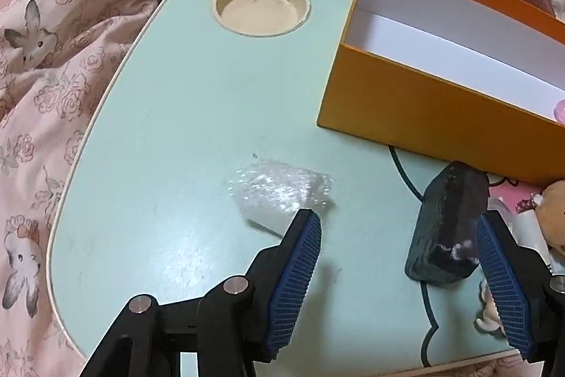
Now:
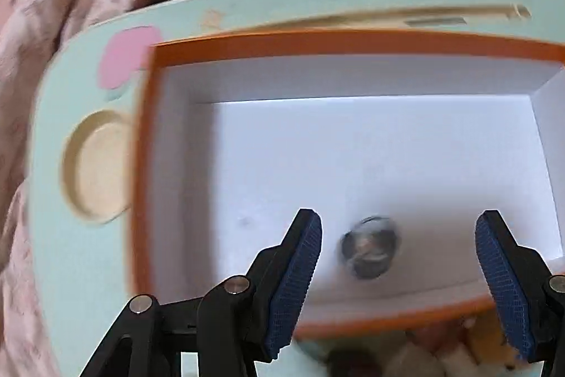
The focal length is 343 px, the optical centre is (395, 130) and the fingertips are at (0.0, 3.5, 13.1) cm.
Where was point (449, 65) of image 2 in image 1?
[535, 40]
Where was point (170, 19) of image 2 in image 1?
out of view
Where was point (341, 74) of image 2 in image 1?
[471, 22]
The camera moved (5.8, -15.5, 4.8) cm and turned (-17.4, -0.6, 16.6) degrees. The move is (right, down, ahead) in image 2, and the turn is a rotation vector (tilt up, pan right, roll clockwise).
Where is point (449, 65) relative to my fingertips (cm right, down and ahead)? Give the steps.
In image 1: (535, 40)
Lens distortion: too large to triangulate
Depth ~ 19.0 cm
Right of the camera = (x - centre x) * depth / focal length = (449 - 395) * 19.0 / 343 = 3.0 cm
Down from the camera = (y - centre y) * depth / focal length = (65 - 130) * 19.0 / 343 = -3.6 cm
From the fingertips = (right, down, depth) - fingertips = (3.0, -3.6, 19.0) - (0.0, 3.5, 13.1) = (3.0, -7.1, 5.9) cm
Between the fingers? no
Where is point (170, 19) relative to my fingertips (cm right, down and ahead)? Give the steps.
In image 1: out of view, so can't triangulate
Depth ~ 20.7 cm
Right of the camera ~ -16.9 cm
Down from the camera ~ -8.3 cm
From the fingertips = (right, down, depth) - fingertips = (-16.9, -8.3, 20.7) - (0.0, 3.5, 13.1) = (-16.9, -11.8, 7.6) cm
Between the fingers? no
